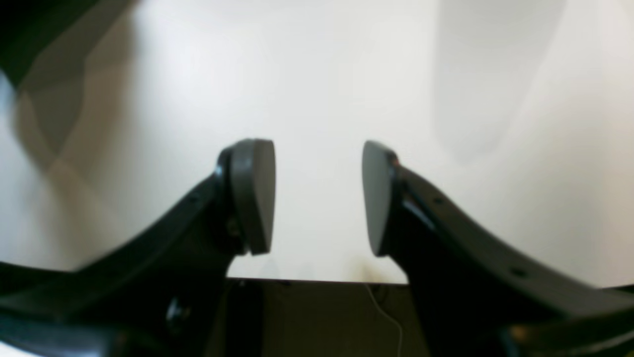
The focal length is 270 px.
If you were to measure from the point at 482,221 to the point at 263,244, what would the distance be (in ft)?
0.652

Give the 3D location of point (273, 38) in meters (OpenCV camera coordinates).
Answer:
(-0.035, -0.110, 0.212)

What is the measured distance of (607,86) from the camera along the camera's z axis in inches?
9.50

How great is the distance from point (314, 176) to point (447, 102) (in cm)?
12.6

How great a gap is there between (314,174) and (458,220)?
0.473 ft

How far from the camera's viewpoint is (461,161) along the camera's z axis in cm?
22.1

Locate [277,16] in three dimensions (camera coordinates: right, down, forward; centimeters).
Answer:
(-3.2, -12.9, 21.4)

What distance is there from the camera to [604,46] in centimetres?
24.4

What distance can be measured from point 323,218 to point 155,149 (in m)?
0.133

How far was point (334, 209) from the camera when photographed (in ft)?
0.681

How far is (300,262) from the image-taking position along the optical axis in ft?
0.663

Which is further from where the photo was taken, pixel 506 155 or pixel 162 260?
pixel 506 155

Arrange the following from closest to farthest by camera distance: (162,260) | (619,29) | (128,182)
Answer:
(162,260) < (128,182) < (619,29)

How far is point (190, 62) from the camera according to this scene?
0.671 feet

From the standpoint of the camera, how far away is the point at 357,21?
0.723 feet

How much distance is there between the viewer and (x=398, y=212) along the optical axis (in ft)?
0.280

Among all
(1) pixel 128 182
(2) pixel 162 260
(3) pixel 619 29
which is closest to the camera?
(2) pixel 162 260

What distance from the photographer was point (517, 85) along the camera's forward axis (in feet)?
0.759

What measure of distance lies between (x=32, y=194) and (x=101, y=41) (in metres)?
0.120

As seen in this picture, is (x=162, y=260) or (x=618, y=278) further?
(x=618, y=278)

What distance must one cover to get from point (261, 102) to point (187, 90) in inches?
2.17

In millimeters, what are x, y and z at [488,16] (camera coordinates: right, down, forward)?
(148, -140, 233)
